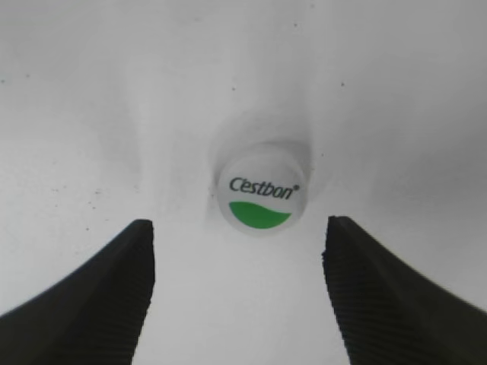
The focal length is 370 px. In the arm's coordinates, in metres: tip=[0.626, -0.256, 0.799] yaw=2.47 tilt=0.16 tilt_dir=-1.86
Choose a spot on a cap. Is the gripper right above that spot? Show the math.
Cap: pixel (260, 194)
Where the gripper would land: (243, 229)
Error right in the picture ~ 0.006 m
Error up in the picture ~ 0.018 m
Picture right, in the arm's axes = (cos(yaw), sin(yaw)) = (cos(2.47), sin(2.47)) = (-0.783, 0.622)
Picture up, in the arm's axes = (-sin(yaw), cos(yaw)) = (-0.622, -0.783)
Move = error right * picture right + error up * picture up = 0.006 * (-0.783, 0.622) + 0.018 * (-0.622, -0.783) = (-0.016, -0.010) m
Goal = tip + move = (0.626, -0.256) + (-0.016, -0.010) = (0.610, -0.266) m
Length of the move = sqrt((-0.016)**2 + (-0.010)**2) = 0.019 m
Lined up (within 0.02 m)? 0.019 < 0.02, so yes
